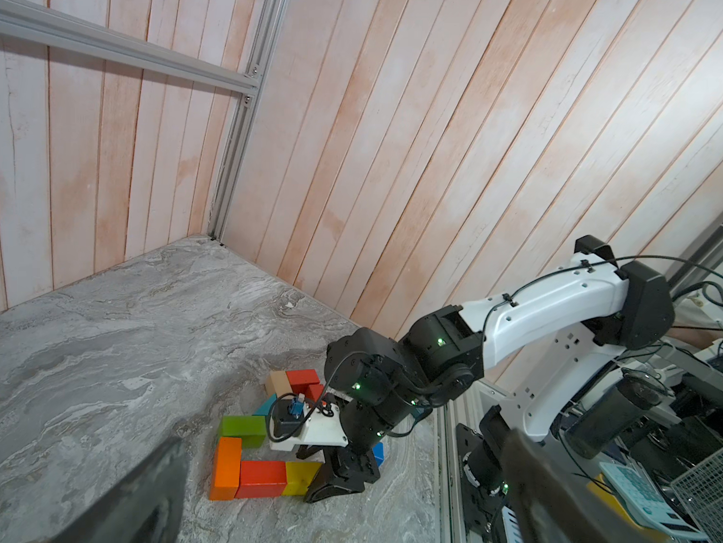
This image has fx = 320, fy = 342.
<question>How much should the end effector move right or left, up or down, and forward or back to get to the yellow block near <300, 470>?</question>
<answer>Left by 5.9 cm, then down by 33.8 cm, then forward by 20.4 cm</answer>
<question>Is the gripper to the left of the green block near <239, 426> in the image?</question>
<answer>No</answer>
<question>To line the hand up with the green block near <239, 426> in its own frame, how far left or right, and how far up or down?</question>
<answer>Left by 14.4 cm, then down by 30.1 cm</answer>
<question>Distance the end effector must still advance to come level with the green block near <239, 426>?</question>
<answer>Approx. 23.7 cm</answer>
